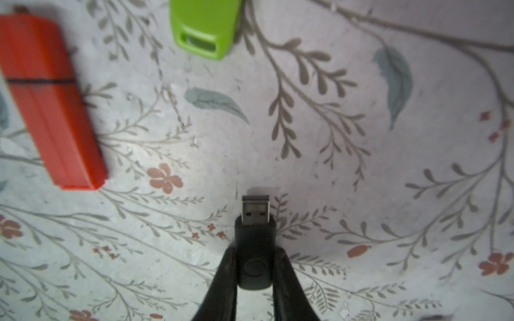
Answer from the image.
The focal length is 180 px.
- hand lateral shift for the red drive near (50, 102): Left by 0.067 meters.
- the usb drive near (254, 236) vs the green drive near (205, 27) nearest fingers: The usb drive.
- the red drive near (50, 102) z distance from camera: 0.058 meters.
- Camera frame vertical offset sign from the gripper's centerline for the red drive near (50, 102): Up.
